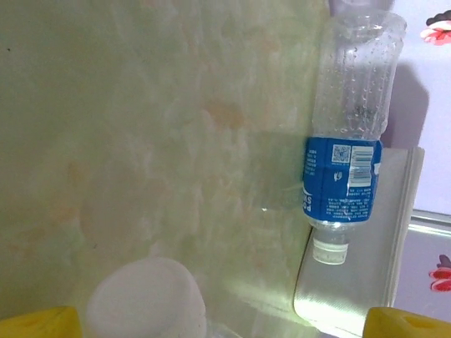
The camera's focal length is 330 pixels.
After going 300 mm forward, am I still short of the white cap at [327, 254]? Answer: No.
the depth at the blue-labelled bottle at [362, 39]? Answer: Looks like 250 mm.
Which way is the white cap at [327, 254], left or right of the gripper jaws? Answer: Right!
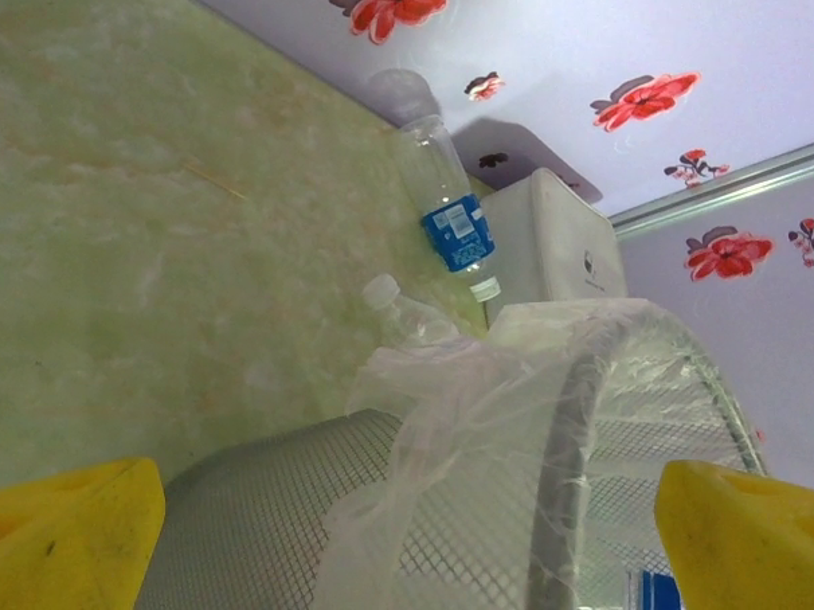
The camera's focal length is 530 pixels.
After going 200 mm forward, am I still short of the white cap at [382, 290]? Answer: Yes.
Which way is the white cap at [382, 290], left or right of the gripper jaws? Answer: Left!
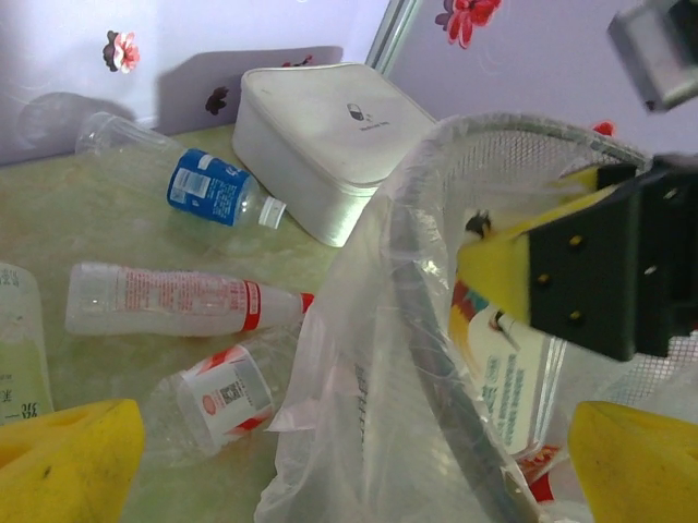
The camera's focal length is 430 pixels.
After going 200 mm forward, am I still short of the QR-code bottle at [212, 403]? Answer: No.
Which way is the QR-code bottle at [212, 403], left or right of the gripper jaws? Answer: Left!
